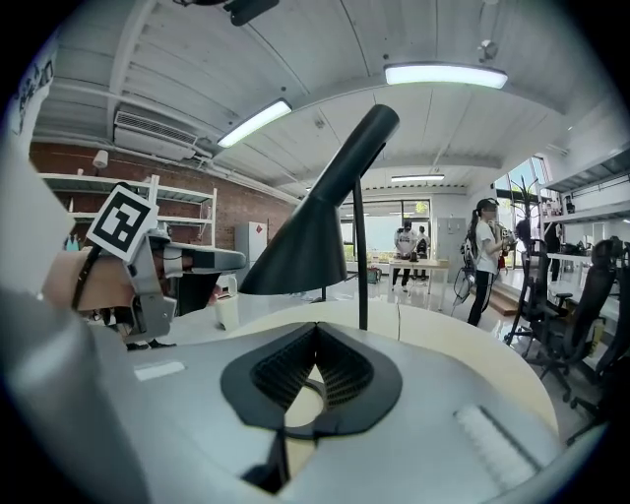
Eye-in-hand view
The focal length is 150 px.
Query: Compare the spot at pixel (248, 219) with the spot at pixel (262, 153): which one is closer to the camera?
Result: The spot at pixel (262, 153).
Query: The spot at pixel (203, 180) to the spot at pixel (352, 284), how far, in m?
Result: 3.78 meters.
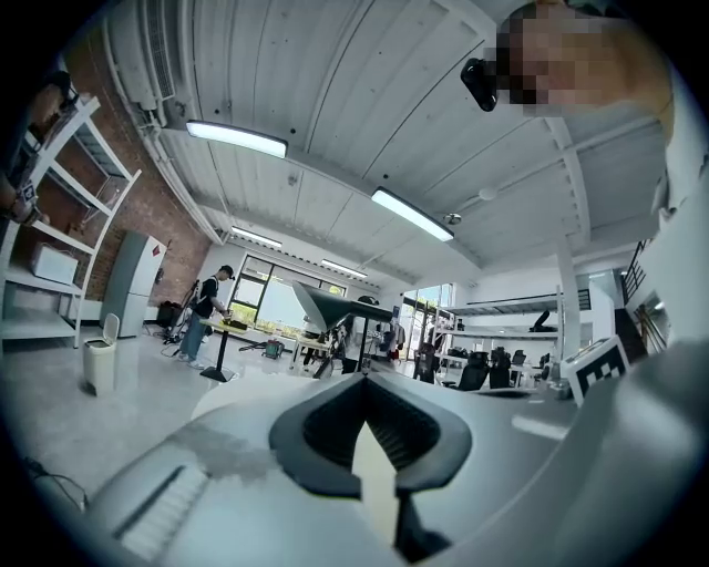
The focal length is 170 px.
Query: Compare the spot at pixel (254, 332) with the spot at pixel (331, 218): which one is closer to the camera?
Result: The spot at pixel (331, 218).
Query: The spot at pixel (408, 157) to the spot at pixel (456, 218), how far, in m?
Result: 0.77 meters.
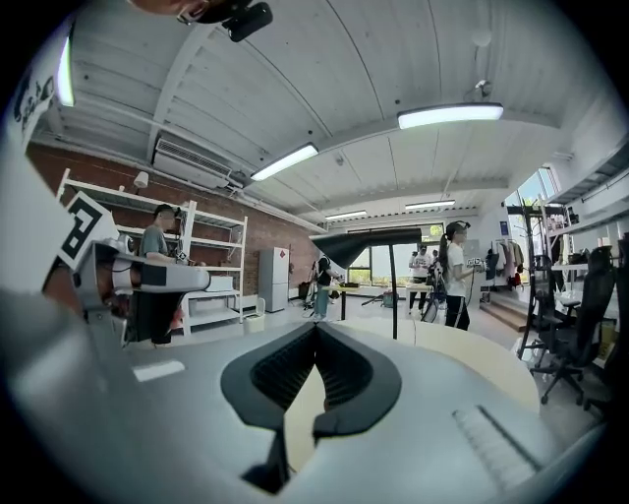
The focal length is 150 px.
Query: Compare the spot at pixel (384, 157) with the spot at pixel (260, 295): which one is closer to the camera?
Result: The spot at pixel (384, 157).
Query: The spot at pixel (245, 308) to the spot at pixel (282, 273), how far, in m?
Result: 1.07 meters.
